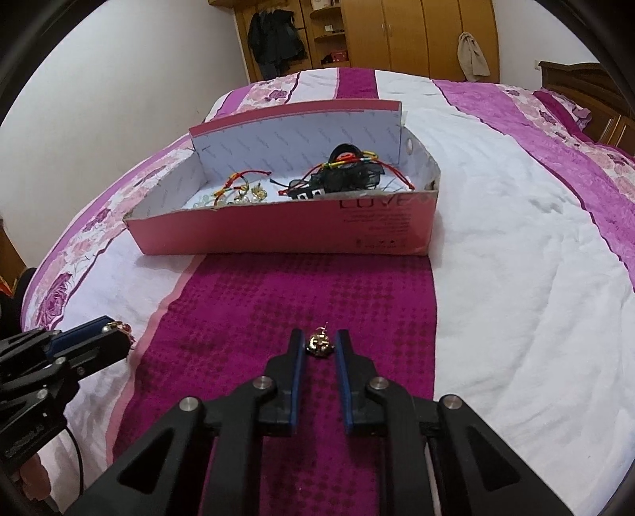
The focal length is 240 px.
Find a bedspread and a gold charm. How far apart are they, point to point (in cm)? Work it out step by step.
Bedspread: at (521, 325), depth ≈ 10.5 cm
Gold charm: at (318, 344), depth ≈ 12.0 cm
Offset in the image plane ≈ 12.1 cm
Depth offset = 12.0 − 10.5 = 1.5 cm
Total distance = √(offset in the image plane² + depth offset²) = √(12.1² + 1.5²) = 12.2 cm
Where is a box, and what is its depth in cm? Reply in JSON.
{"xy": [283, 140], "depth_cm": 26.1}
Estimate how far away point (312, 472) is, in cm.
8.1
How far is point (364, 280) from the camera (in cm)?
14.8
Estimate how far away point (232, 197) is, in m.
0.25
